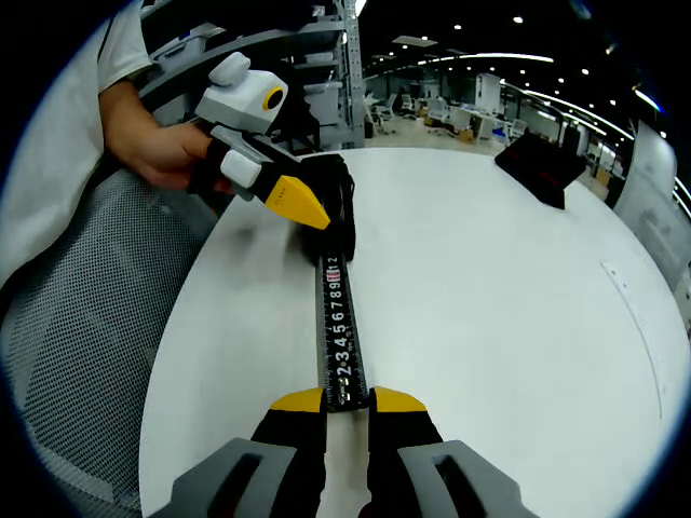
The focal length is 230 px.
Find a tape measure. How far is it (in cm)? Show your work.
Position in the image: (337, 329)
Opposite edges: (318, 334), (355, 328)
Apparent size = sqrt((355 - 318)^2 + (334 - 328)^2) = 37 px
Physical size: about 2.4 cm
Distance = focal length * physical size / apparent size = 230 * 2.4 / 37 = 14.9 cm
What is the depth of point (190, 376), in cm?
13.2
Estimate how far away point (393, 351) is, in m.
0.148
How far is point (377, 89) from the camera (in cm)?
401.8
